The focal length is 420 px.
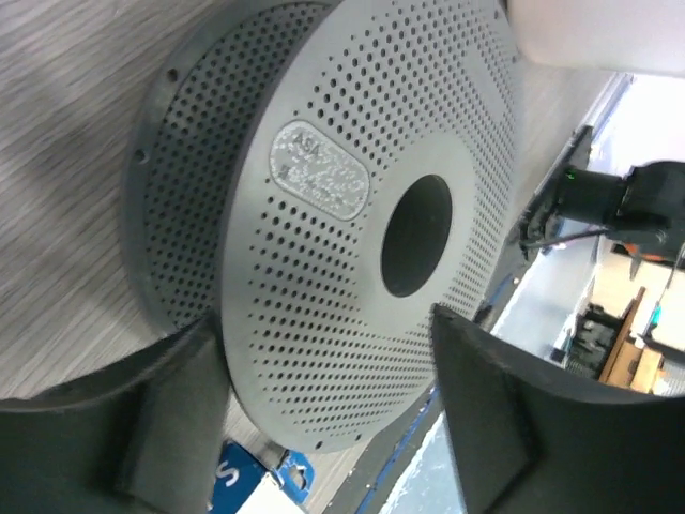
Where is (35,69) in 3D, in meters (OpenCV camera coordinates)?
(-0.088, -0.054, 0.119)

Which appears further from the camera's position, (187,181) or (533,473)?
(187,181)

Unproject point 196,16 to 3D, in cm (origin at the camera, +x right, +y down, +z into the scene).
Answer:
(-5.2, -8.6, 14.7)

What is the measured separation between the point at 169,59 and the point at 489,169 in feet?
0.490

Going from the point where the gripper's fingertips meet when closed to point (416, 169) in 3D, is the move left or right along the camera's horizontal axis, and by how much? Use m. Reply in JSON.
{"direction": "right", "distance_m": 0.031}

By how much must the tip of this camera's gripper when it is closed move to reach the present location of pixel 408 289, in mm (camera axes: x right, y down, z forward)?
(33, -4, 46)

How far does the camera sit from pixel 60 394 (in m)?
0.072

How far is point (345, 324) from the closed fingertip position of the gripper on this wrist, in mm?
10

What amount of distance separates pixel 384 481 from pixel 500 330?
0.244m

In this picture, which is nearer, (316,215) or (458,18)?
(316,215)

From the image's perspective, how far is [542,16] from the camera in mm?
280

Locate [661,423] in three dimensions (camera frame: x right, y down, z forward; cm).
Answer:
(3.4, 1.8, 4.4)

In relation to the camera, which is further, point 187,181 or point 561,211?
point 561,211

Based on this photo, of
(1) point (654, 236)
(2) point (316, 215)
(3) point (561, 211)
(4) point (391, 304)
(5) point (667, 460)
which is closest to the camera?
(5) point (667, 460)

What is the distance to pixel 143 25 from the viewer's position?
136 millimetres

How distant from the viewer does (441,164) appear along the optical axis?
17.3 cm

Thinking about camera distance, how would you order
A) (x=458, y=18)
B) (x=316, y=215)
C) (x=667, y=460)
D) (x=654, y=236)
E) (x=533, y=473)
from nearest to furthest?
1. (x=667, y=460)
2. (x=533, y=473)
3. (x=316, y=215)
4. (x=458, y=18)
5. (x=654, y=236)

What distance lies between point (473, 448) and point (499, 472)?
1.5 cm

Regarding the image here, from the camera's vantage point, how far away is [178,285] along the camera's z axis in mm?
172

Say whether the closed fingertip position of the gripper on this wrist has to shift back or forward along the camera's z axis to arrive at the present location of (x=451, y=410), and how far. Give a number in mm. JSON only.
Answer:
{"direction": "back", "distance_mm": 36}

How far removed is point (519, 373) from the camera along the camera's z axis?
81 mm

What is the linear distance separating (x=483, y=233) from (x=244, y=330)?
0.503ft

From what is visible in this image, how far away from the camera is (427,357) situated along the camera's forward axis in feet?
0.736

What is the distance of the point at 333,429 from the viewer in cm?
17.4

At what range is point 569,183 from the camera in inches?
19.87

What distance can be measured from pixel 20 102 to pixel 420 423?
40.8cm

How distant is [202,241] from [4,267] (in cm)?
6.5
